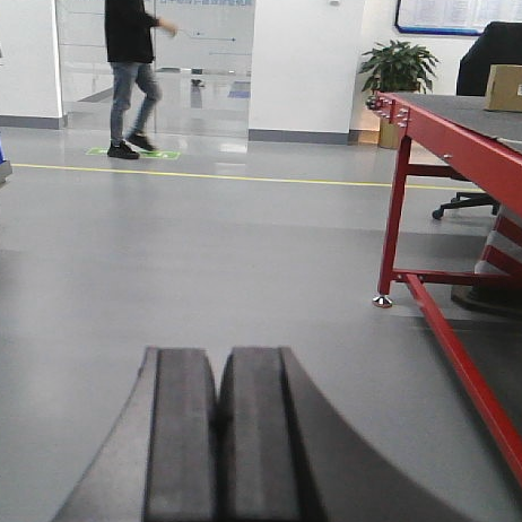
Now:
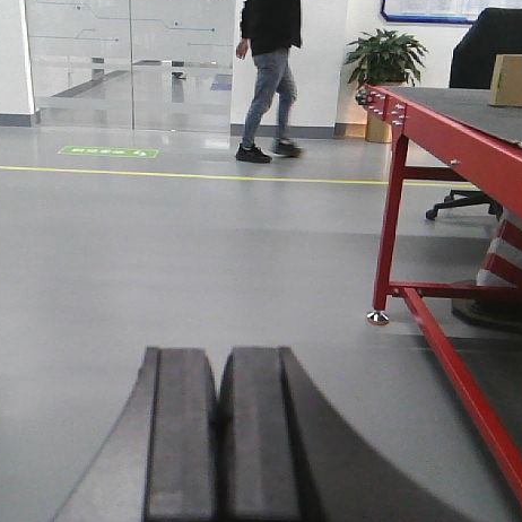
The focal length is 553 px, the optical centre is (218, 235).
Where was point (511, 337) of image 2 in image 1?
[504, 320]
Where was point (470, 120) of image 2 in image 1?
[462, 121]
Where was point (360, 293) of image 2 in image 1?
[368, 281]
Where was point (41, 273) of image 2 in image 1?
[76, 259]
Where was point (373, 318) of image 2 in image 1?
[378, 301]
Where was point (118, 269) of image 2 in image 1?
[145, 256]
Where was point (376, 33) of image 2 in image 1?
[390, 44]
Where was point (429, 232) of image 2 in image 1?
[436, 230]
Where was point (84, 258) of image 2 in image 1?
[114, 246]
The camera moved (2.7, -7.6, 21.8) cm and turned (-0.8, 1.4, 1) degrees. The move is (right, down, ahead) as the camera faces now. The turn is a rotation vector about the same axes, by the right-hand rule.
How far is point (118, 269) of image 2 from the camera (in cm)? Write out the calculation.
Same point in image 1: (145, 256)
Lens distortion: small
Without the rotation = (145, 256) rotated by (0.8, -1.4, -1) degrees = (132, 250)
Parallax in y = 250 - 269 = -19 px
Pixels from centre = 250 - 235 = 15 px
Depth = (focal length * move down - pixels from centre * move ahead) / parallax = (553 * (-7.6) - 15 * 21.8) / (-19) = (-4202.8 - 327) / (-19) = -4529.8 / (-19) = 238.4 cm
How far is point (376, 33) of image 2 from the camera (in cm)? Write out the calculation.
Same point in image 1: (390, 44)
Lens distortion: small
Without the rotation = (390, 44) rotated by (0.8, -1.4, -1) degrees = (373, 34)
Parallax in x = 373 - 376 = -3 px, too small to triangulate
Estimated depth ≈ 497.7 cm
